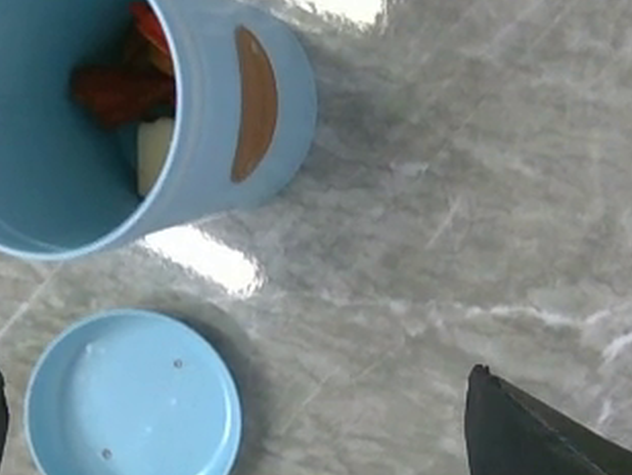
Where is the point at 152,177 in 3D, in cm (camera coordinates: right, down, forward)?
(-7.9, -2.9, 38.3)

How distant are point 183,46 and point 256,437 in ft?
0.791

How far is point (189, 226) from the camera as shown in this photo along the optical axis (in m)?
0.413

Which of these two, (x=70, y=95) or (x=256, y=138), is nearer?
(x=256, y=138)

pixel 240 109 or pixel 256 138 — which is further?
pixel 256 138

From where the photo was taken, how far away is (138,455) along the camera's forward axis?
420 mm

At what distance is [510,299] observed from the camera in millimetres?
377

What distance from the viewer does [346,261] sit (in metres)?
0.395

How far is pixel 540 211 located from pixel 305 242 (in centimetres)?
11.1

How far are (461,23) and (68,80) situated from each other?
0.177 meters

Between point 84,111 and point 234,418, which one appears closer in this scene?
point 84,111

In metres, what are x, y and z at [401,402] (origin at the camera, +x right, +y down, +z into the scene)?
(0.042, 0.082, 0.397)

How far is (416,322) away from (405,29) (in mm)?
136

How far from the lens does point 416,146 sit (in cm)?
37.9

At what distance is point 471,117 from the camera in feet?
1.218

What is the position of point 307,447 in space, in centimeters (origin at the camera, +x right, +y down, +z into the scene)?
(-0.5, 10.9, 41.3)

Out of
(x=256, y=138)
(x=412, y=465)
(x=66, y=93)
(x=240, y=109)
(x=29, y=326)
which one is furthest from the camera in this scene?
(x=29, y=326)

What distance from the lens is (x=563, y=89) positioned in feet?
1.182

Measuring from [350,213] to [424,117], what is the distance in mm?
56

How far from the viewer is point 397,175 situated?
38.3 cm

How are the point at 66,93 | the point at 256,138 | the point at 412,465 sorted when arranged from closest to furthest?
the point at 256,138 < the point at 66,93 < the point at 412,465

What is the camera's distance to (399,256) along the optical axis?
388 mm

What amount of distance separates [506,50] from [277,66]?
0.106 meters
